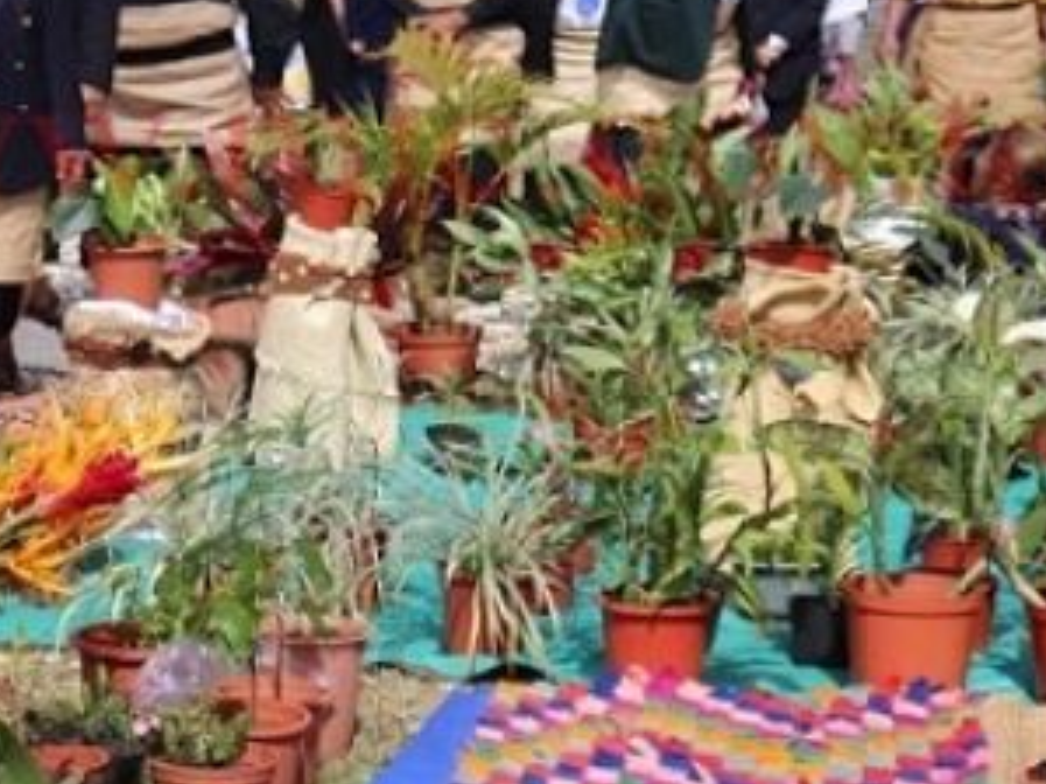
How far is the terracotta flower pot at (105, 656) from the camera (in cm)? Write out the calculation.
Edge pixels: (72, 648), (150, 648)
Physical span ~ 13.0 cm
Span in pixels = 150 - 72 = 78 px
Focal length ~ 3210 px
Depth = focal length * physical span / span in pixels = 3210 * 13.0 / 78 = 535.0 cm
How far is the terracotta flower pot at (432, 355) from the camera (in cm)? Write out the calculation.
Edge pixels: (396, 349), (478, 349)
Physical span ~ 22.7 cm
Span in pixels = 478 - 396 = 82 px
Depth = focal length * physical span / span in pixels = 3210 * 22.7 / 82 = 888.6 cm
